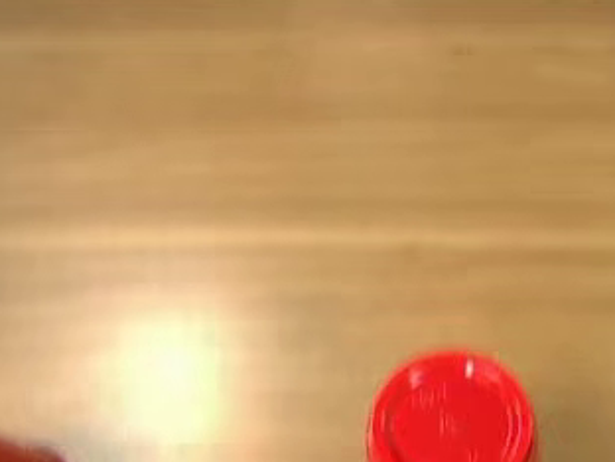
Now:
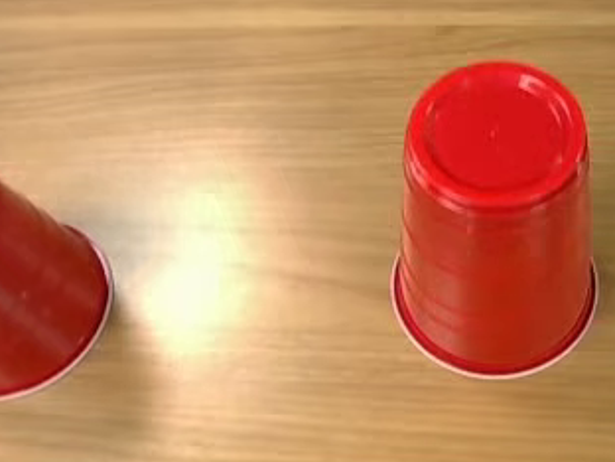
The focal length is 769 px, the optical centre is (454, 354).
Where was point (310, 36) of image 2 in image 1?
[285, 256]
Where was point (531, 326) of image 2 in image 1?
out of view
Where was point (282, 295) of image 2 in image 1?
out of view
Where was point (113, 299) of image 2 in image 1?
out of view
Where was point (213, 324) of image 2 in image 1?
out of view
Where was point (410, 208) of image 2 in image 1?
out of view
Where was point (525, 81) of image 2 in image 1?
[477, 373]
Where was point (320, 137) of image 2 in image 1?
[293, 359]
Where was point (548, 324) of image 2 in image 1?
out of view
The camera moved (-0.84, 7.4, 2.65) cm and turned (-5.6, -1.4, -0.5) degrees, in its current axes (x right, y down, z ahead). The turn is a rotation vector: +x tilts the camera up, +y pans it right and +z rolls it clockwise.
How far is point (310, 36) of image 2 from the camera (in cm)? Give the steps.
Match in image 1: (285, 256)
Lens distortion: small
Corrected for the turn = (285, 256) rotated by (5.6, 1.4, 0.5) degrees = (303, 178)
Parallax in y = 178 - 36 = 142 px
Pixels from centre = 178 - 354 = -176 px
Depth = (focal length · move down - pixels from centre · move ahead) / parallax = (769 · 7.4 - (-176) · 2.65) / 142 = (5690.6 - (-466.4)) / 142 = 6157 / 142 = 43.4 cm
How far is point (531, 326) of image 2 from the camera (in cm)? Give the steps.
Match in image 1: out of view, so can't triangulate
Depth ≈ 31.7 cm
